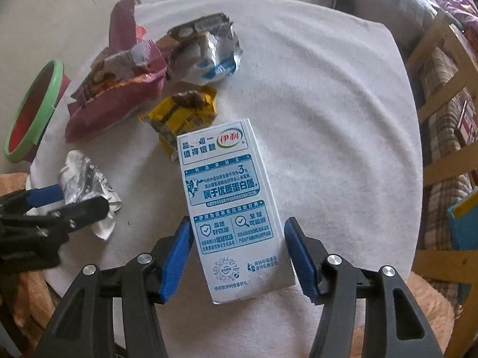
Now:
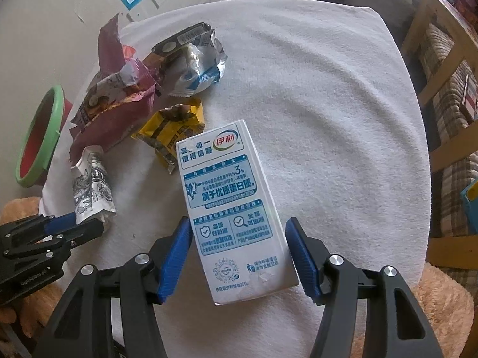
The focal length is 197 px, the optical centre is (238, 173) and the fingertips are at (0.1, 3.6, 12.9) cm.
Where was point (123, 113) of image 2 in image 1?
[129, 93]
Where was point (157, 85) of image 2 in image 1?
[168, 69]
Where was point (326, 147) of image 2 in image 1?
[331, 152]
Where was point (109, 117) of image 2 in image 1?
[114, 95]
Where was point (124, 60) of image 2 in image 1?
[135, 39]
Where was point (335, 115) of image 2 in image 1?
[342, 123]
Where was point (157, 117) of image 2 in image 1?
[169, 102]
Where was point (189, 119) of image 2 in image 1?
[203, 107]
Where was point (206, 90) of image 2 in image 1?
[220, 81]
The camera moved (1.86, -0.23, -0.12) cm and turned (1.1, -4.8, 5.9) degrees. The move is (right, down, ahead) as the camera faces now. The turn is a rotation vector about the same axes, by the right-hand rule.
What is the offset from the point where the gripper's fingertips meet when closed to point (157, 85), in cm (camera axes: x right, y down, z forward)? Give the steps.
In image 1: (168, 69)
Lens distortion: large, but it mostly cancels out here
Corrected for the turn = (168, 69) rotated by (-1.1, 4.8, -5.9) degrees = (177, 83)
Shift in x = 177 - 157 = 20 px
Pixels from centre = 177 - 238 = -61 px
Depth = (focal length * move right - pixels from centre * move ahead) / shift = (197 * 1.86 - (-61) * (-0.12)) / 20 = (366.42 - 7.32) / 20 = 359.1 / 20 = 18.0 cm
Right of the camera ≈ -8.4 cm
Down from the camera ≈ -9.3 cm
Offset = (right, down, depth) - fingertips = (-8.4, -9.3, 18.0) - (0.1, 3.6, 12.9) = (-8.5, -12.9, 5.1) cm
Would closing now pinch that exact spot? no
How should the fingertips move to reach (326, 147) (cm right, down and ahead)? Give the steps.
In image 1: (331, 152)
Lens distortion: too large to triangulate
Depth by eye ≈ 15.0 cm
Right of the camera ≈ 7.3 cm
Down from the camera ≈ -2.1 cm
Offset = (right, down, depth) - fingertips = (7.3, -2.1, 15.0) - (0.1, 3.6, 12.9) = (7.2, -5.7, 2.1) cm
Would closing now pinch that exact spot? no
